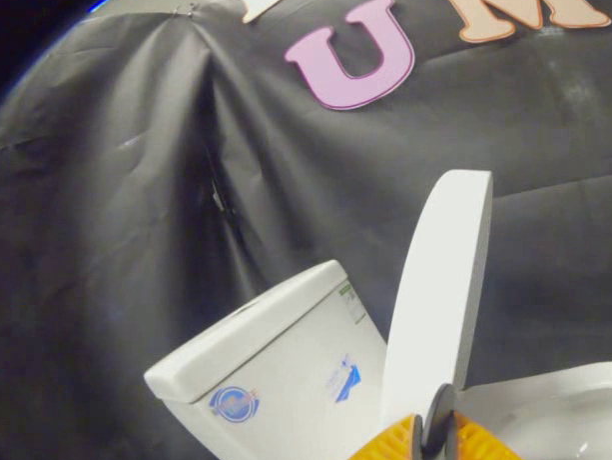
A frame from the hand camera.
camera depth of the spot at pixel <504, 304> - 58.7 cm
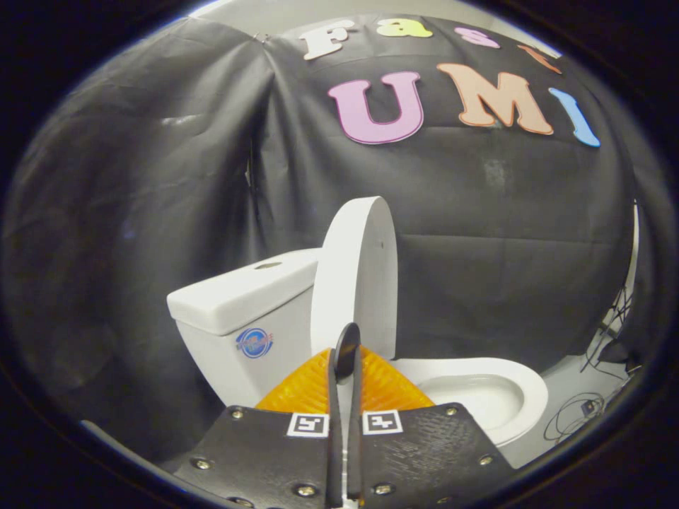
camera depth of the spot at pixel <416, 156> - 63.4 cm
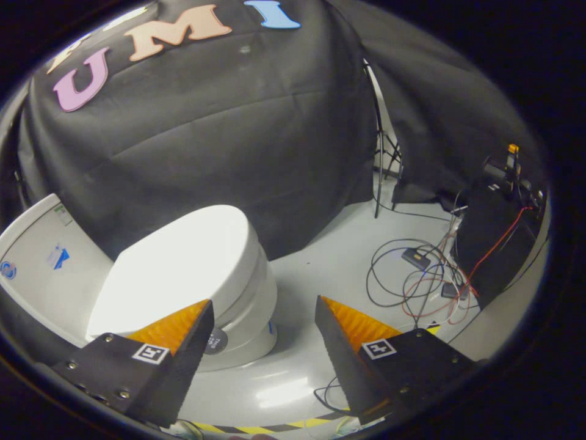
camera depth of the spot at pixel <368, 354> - 6.3 cm
